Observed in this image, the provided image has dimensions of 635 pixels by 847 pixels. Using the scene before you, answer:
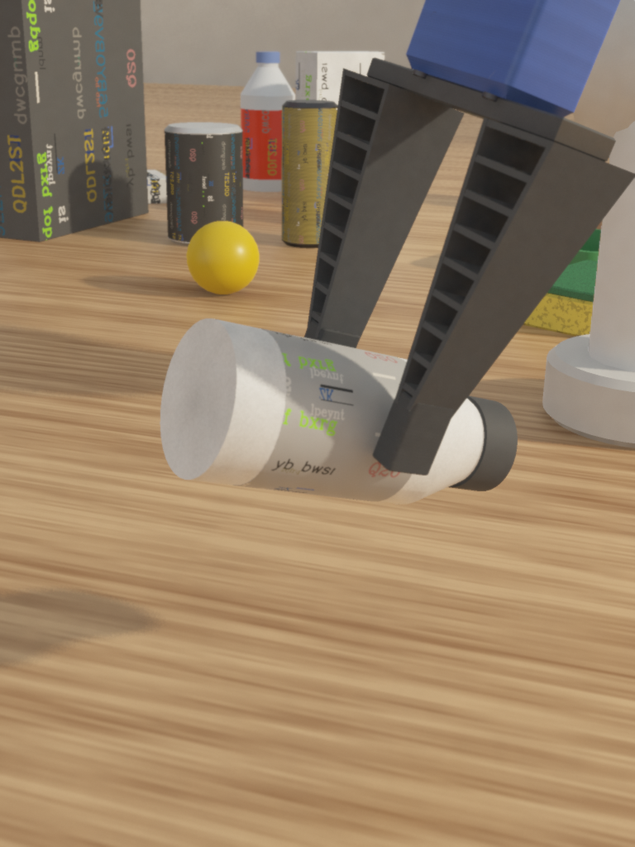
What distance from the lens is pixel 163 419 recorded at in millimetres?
304

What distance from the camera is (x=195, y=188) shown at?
991mm

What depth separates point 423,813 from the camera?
11.30 inches

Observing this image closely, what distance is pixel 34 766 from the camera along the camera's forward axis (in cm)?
30.3

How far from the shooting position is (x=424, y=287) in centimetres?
87.2

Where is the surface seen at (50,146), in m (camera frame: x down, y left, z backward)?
(-0.265, 0.256, -1.016)

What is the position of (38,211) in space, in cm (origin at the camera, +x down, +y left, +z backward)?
(-20.3, 26.7, -101.5)

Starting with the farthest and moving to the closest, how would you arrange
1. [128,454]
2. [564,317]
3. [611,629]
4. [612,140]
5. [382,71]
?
[564,317]
[128,454]
[611,629]
[382,71]
[612,140]

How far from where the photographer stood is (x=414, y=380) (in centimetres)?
28.8

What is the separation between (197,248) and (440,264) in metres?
0.556

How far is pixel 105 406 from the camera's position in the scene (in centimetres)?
58.8

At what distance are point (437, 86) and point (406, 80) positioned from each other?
1.6 cm

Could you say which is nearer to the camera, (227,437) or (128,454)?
(227,437)

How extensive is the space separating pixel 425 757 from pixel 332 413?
106mm

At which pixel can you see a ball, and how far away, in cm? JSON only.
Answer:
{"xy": [222, 257], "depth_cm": 80.3}

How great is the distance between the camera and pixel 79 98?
104.6cm

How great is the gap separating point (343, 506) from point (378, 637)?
0.353 feet

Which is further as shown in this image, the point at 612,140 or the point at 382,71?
the point at 382,71
